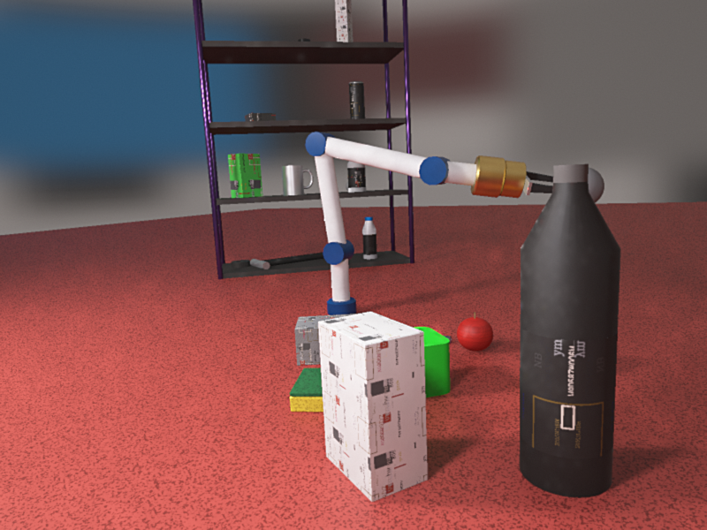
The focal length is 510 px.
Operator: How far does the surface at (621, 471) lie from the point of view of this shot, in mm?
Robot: 521 mm.
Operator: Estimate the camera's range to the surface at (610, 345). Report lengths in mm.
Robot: 464 mm.
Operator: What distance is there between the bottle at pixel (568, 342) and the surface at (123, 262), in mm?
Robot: 2148 mm.
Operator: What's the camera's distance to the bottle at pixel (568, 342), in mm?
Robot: 459 mm.
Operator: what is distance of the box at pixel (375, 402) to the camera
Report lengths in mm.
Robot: 476 mm.
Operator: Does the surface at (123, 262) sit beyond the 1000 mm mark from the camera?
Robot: Yes.
